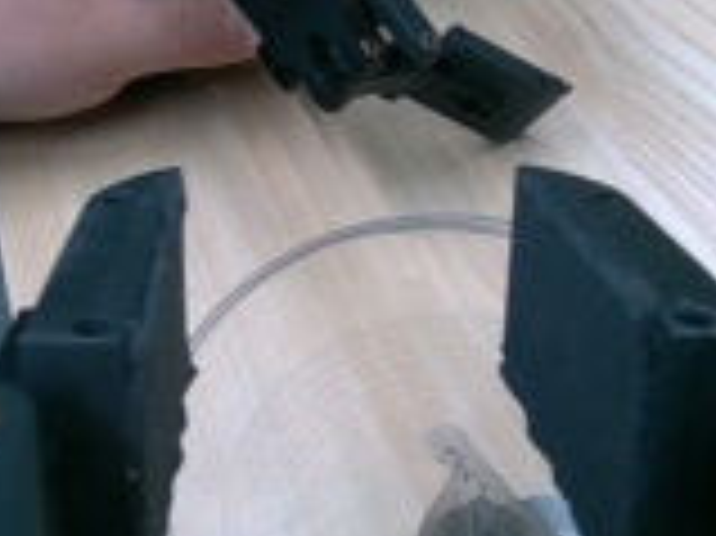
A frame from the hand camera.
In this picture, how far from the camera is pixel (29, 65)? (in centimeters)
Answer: 28.5 cm.
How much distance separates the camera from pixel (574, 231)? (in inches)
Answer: 3.6 in.
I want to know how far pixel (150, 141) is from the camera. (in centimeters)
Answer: 31.1 cm.
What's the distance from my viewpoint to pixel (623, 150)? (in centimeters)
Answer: 27.0 cm.
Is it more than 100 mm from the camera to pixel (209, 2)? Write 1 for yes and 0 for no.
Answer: 1
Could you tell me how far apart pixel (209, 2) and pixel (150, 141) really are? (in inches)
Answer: 2.1 in.
